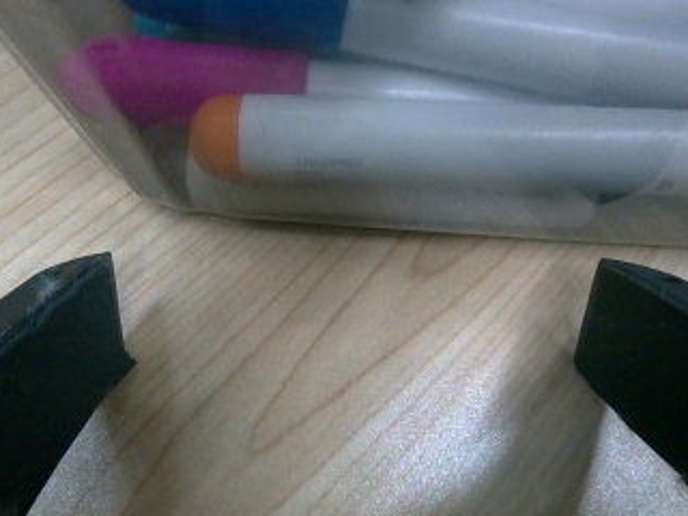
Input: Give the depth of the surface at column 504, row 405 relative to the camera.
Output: Looks like 3.8 in.
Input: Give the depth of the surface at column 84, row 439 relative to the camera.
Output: Looks like 3.4 in.
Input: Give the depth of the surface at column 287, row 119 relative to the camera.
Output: Looks like 3.2 in.
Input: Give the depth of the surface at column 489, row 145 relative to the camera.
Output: Looks like 3.3 in.
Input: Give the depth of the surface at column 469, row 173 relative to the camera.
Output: Looks like 3.4 in.
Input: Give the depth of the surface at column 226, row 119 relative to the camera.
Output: Looks like 3.2 in.
